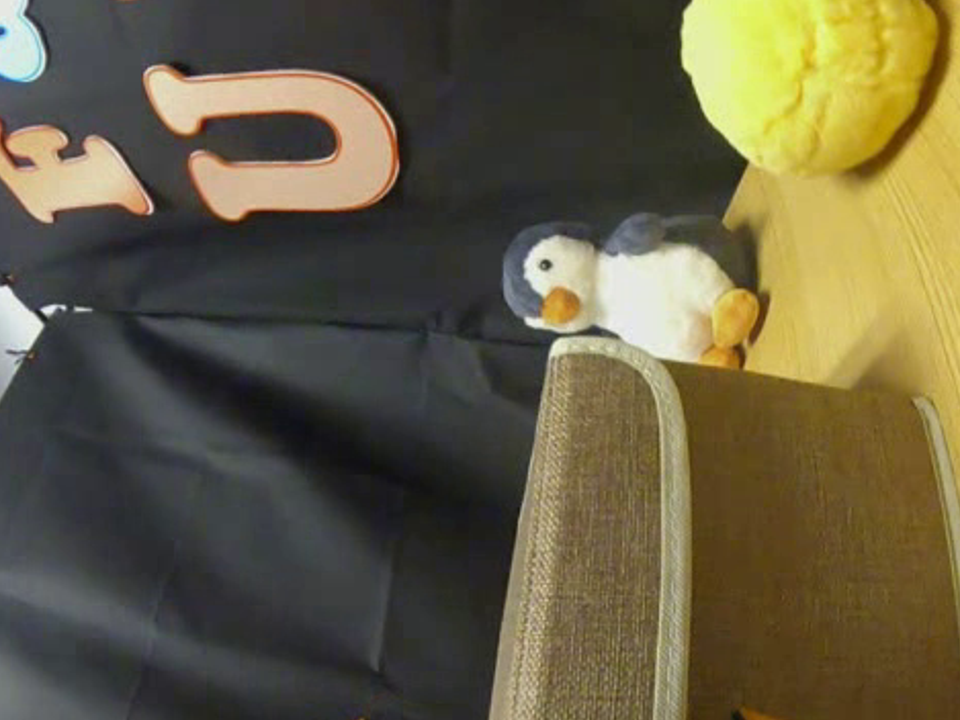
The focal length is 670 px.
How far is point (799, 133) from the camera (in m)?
0.282
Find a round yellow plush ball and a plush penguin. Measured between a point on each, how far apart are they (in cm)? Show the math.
Round yellow plush ball: pixel (803, 23), depth ≈ 23.3 cm
Plush penguin: pixel (647, 285), depth ≈ 50.6 cm
Difference in the image plane ≈ 8.9 cm
Depth difference = 50.6 − 23.3 = 27.3 cm
Distance = √(difference in the image plane² + depth difference²) = √(8.9² + 27.3²) = 28.7 cm
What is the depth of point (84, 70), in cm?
52.4
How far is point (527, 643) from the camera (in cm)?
17.8
